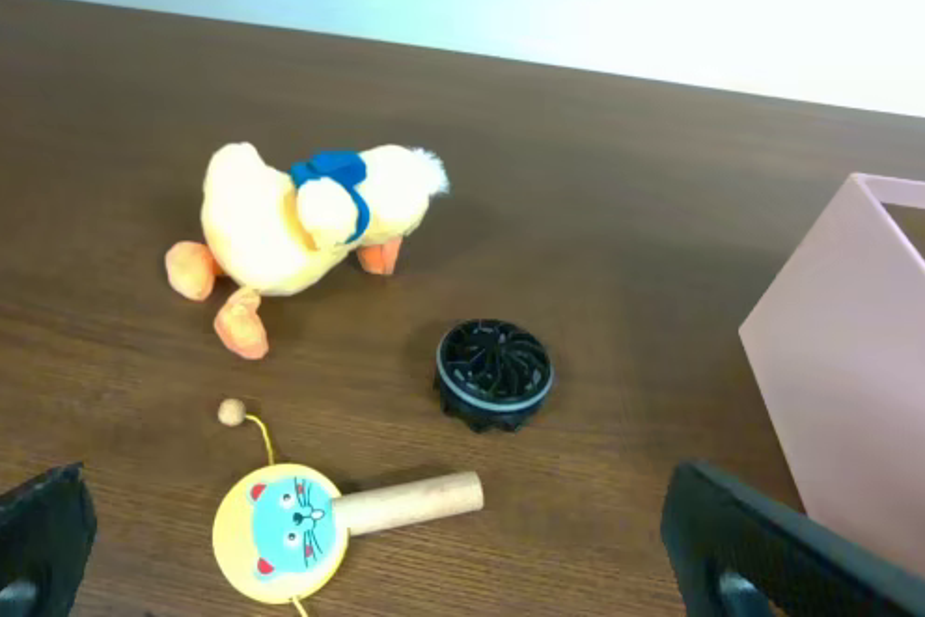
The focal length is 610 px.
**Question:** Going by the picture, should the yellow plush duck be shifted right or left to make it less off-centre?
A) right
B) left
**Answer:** A)

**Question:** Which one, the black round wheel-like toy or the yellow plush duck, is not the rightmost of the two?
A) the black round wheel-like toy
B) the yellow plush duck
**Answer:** B)

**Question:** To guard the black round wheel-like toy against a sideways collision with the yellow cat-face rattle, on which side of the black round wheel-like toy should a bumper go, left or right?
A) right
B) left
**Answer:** B)

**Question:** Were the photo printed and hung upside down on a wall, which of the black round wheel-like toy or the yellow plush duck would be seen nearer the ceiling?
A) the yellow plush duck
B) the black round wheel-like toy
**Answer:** B)

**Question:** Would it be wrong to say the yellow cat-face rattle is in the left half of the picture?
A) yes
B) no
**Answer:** B)

